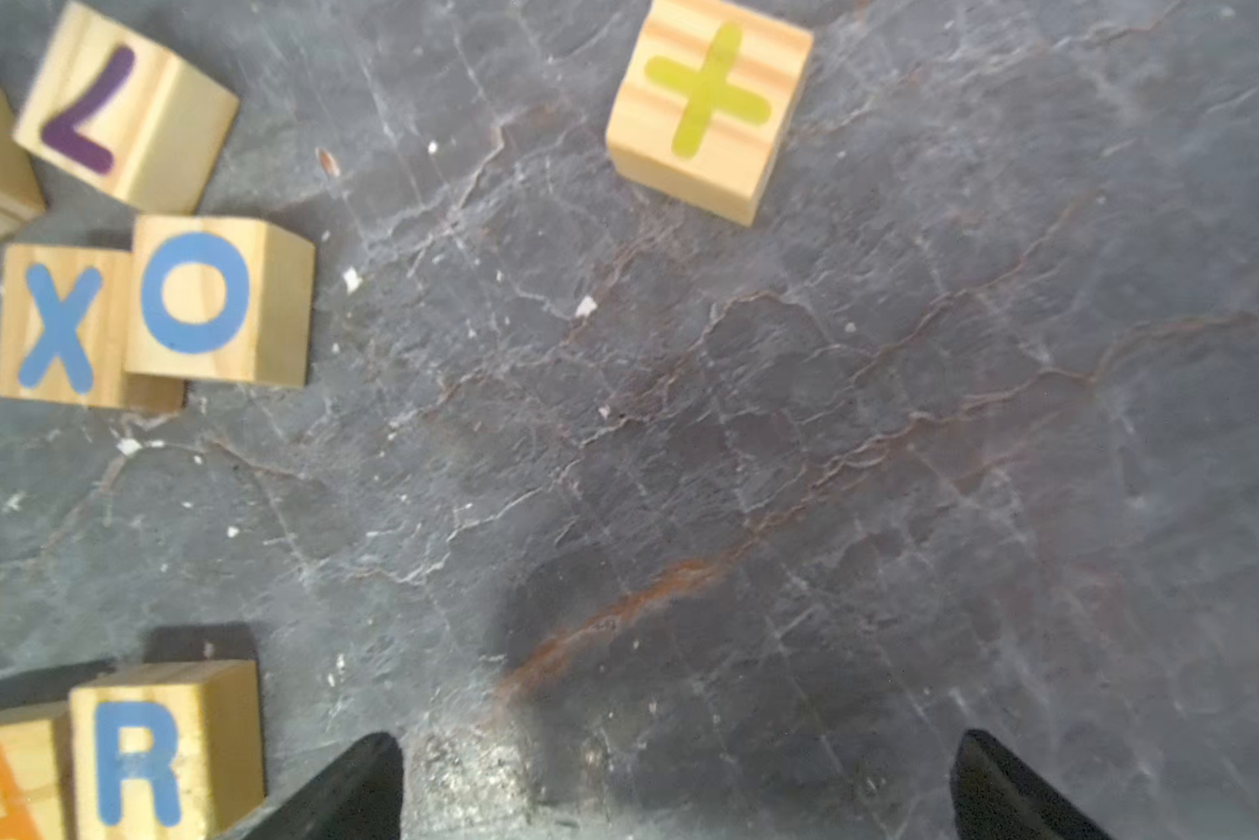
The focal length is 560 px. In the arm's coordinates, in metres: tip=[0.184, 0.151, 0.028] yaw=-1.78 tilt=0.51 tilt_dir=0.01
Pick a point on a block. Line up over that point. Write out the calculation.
Block: pixel (129, 119)
Where the gripper would land: (694, 724)
Offset right in the image ≈ -0.115 m
Offset up in the image ≈ 0.116 m
Image right, in the arm's axes = (cos(yaw), sin(yaw)) = (cos(-1.78), sin(-1.78)) = (-0.208, -0.978)
Image up, in the arm's axes = (-sin(yaw), cos(yaw)) = (0.978, -0.208)
Move = offset right × image right + offset up × image up = -0.115 × (-0.208, -0.978) + 0.116 × (0.978, -0.208) = (0.137, 0.088) m
Goal = tip + move = (0.184, 0.151) + (0.137, 0.088) = (0.321, 0.239) m
Distance to move = √(0.137² + 0.088²) = 0.163 m
Lined up before the move (within 0.02 m)? 0.163 ≥ 0.02, so no
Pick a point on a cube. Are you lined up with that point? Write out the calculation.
Cube: pixel (167, 721)
Where the gripper would land: (694, 724)
Offset right in the image ≈ -0.106 m
Offset up in the image ≈ 0.001 m
Image right, in the arm's axes = (cos(yaw), sin(yaw)) = (cos(-1.78), sin(-1.78)) = (-0.208, -0.978)
Image up, in the arm's axes = (-sin(yaw), cos(yaw)) = (0.978, -0.208)
Move = offset right × image right + offset up × image up = -0.106 × (-0.208, -0.978) + 0.001 × (0.978, -0.208) = (0.023, 0.103) m
Goal = tip + move = (0.184, 0.151) + (0.023, 0.103) = (0.207, 0.254) m
Distance to move = √(0.023² + 0.103²) = 0.106 m
Lined up (within 0.02 m)? 0.106 ≥ 0.02, so no
